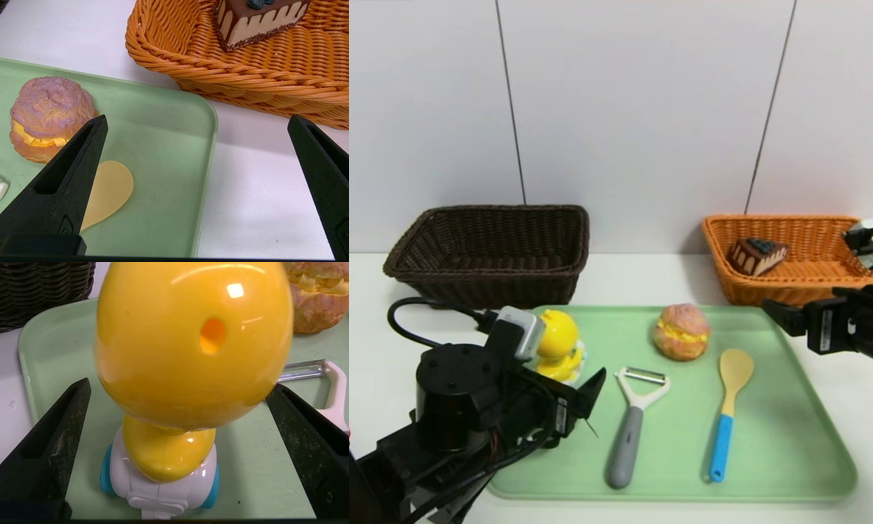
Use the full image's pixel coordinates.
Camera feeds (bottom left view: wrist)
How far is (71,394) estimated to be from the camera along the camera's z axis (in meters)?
0.103

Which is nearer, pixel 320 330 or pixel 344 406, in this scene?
pixel 344 406

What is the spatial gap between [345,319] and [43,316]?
267 millimetres

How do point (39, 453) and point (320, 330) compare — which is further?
point (320, 330)

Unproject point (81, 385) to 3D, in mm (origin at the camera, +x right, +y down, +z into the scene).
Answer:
(-45, -3, 110)

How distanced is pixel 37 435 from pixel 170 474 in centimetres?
5.1

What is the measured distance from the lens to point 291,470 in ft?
0.466

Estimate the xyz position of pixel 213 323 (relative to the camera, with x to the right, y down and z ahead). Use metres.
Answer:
(0.007, -0.013, 0.046)

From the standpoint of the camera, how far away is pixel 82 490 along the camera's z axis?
0.406ft

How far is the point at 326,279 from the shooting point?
7.14 inches

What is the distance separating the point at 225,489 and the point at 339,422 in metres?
0.082

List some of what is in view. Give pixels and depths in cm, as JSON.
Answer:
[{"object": "duck toy", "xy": [193, 346], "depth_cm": 4.7}]

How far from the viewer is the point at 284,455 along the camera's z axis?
147 mm

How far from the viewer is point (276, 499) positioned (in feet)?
0.434

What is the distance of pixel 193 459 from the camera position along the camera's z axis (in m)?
0.091

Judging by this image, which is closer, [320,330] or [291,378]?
[291,378]

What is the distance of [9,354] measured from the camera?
0.561 feet

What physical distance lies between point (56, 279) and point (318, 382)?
0.204m
